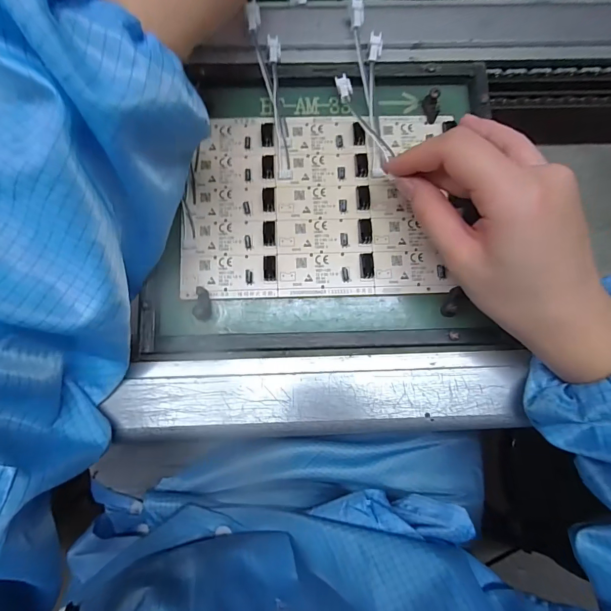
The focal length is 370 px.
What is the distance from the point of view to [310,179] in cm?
26.5

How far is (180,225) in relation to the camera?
256mm

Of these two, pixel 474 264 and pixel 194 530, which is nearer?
pixel 474 264

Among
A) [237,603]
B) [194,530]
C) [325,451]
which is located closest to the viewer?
[237,603]

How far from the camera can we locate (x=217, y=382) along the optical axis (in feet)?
0.767

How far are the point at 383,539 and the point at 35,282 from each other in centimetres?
25.7

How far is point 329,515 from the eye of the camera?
0.959 ft

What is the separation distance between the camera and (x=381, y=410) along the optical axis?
233mm

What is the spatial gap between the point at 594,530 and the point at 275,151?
0.335 m

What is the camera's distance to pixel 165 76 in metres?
0.153

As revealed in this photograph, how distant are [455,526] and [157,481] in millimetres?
302

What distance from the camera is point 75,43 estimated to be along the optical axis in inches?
5.39

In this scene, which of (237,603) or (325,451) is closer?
(237,603)

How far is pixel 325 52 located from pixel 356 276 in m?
0.167

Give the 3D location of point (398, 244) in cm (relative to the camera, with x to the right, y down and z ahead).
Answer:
(6.5, -4.3, 26.0)

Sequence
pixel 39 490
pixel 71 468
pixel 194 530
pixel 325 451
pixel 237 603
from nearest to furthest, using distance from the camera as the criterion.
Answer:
pixel 39 490 → pixel 71 468 → pixel 237 603 → pixel 194 530 → pixel 325 451

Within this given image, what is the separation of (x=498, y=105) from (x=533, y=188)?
0.198 m

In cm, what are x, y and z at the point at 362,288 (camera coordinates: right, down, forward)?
(3.9, -1.2, 25.5)

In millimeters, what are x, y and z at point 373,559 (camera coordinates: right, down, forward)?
(45, 168, 248)

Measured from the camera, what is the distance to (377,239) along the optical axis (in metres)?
0.259

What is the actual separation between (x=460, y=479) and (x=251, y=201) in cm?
38.5

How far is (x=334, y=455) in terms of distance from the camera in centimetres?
43.4

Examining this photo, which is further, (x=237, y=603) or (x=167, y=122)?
(x=237, y=603)
